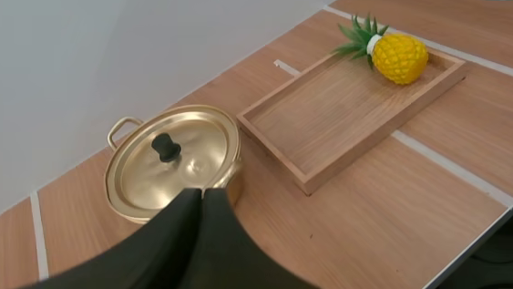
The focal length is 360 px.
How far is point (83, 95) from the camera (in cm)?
53.0
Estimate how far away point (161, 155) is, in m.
0.402
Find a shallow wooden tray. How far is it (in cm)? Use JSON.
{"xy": [336, 118], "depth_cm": 46.3}
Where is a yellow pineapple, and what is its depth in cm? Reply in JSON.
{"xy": [399, 56], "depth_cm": 43.4}
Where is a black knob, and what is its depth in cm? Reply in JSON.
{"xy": [165, 146], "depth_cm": 39.4}
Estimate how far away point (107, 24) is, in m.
0.497
